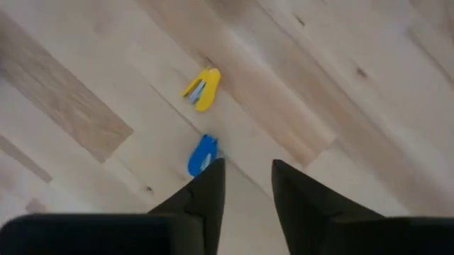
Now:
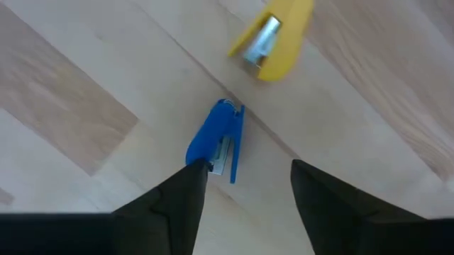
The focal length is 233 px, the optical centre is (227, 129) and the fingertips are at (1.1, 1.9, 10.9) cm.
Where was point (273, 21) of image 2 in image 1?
[202, 82]
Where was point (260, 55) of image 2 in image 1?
[196, 97]
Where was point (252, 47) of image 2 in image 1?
[193, 94]
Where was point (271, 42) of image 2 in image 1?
[202, 92]
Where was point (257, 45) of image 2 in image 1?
[195, 93]
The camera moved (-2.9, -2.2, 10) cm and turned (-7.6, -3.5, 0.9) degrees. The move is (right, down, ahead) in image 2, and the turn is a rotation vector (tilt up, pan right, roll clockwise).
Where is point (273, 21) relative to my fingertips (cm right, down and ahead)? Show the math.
Match in image 1: (202, 82)
Lens distortion: small
Corrected for the turn = (202, 82) rotated by (7.6, 3.5, -0.9) degrees = (215, 49)
Shift in x = 215 - 273 = -58 px
Pixels from centre = 215 - 227 = -12 px
Depth = (focal length * move right - pixels from centre * move ahead) / shift = (233 * (-2.9) - (-12) * 10) / (-58) = (-675.7 - (-120)) / (-58) = -555.7 / (-58) = 9.6 cm
Right of the camera = (x - centre x) * depth / focal length = (273 - 227) * 9.6 / 233 = 1.9 cm
Down from the camera = (y - centre y) * depth / focal length = (21 - 129) * 9.6 / 233 = -4.4 cm
Offset = (right, down, depth) - fingertips = (1.9, -4.4, 9.6) - (1.1, 1.9, 10.9) = (0.8, -6.3, -1.3) cm
Between the fingers? no
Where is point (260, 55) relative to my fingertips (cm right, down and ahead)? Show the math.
Match in image 1: (196, 97)
Lens distortion: small
Corrected for the turn = (196, 97) rotated by (7.6, 3.5, -0.9) degrees = (209, 65)
Shift in x = 209 - 260 = -51 px
Pixels from centre = 209 - 227 = -18 px
Depth = (focal length * move right - pixels from centre * move ahead) / shift = (233 * (-2.9) - (-18) * 10) / (-51) = (-675.7 - (-180)) / (-51) = -495.7 / (-51) = 9.7 cm
Right of the camera = (x - centre x) * depth / focal length = (260 - 227) * 9.7 / 233 = 1.4 cm
Down from the camera = (y - centre y) * depth / focal length = (55 - 129) * 9.7 / 233 = -3.1 cm
Offset = (right, down, depth) - fingertips = (1.4, -3.1, 9.7) - (1.1, 1.9, 10.9) = (0.3, -5.0, -1.2) cm
Between the fingers? no
